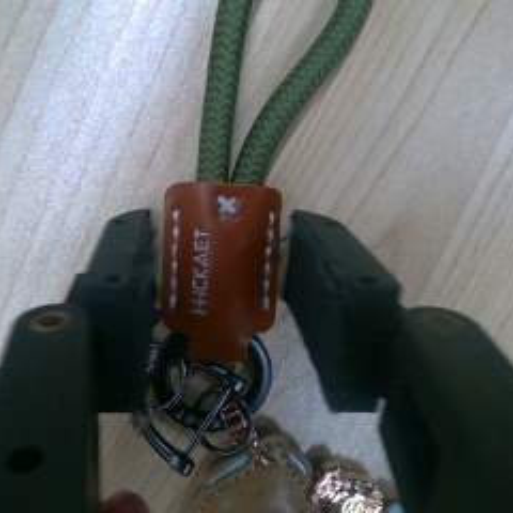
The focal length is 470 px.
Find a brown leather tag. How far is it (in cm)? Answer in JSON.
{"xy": [221, 216], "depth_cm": 9.7}
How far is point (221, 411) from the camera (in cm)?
11.0
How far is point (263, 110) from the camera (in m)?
0.101
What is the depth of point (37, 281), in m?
0.110
